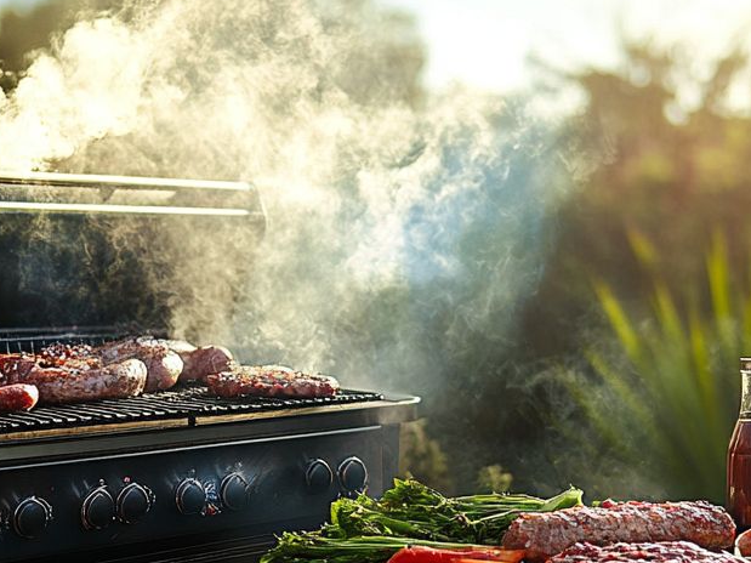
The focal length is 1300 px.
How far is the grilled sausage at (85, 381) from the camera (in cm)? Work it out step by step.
Edges: (26, 382), (147, 370)
True span ~ 34.6 cm
Apparent span = sqrt((147 - 26)**2 + (382 - 370)**2) = 122 px
Depth = focal length * true span / apparent span = 1300 * 34.6 / 122 = 368.7 cm
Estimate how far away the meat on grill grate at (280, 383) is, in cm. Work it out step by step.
Edges: (204, 381), (337, 383)
True span ~ 39.4 cm
Apparent span = sqrt((337 - 204)**2 + (383 - 381)**2) = 133 px
Depth = focal length * true span / apparent span = 1300 * 39.4 / 133 = 385.1 cm
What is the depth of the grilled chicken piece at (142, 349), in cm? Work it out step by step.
Edges: (99, 359), (183, 359)
True span ~ 26.1 cm
Apparent span = 183 - 99 = 84 px
Depth = focal length * true span / apparent span = 1300 * 26.1 / 84 = 403.9 cm
